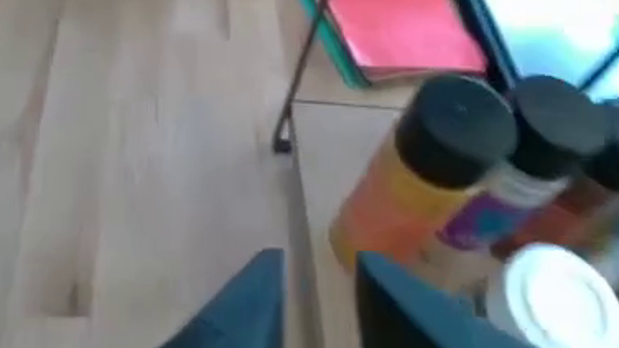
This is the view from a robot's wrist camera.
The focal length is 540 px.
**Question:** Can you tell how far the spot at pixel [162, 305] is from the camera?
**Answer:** 0.296 m.

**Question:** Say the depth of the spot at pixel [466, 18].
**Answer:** 0.516 m.

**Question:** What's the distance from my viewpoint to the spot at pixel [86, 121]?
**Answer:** 0.350 m.

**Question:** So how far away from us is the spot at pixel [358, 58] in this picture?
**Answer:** 0.429 m.

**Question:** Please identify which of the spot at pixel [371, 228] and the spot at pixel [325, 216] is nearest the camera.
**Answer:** The spot at pixel [371, 228].

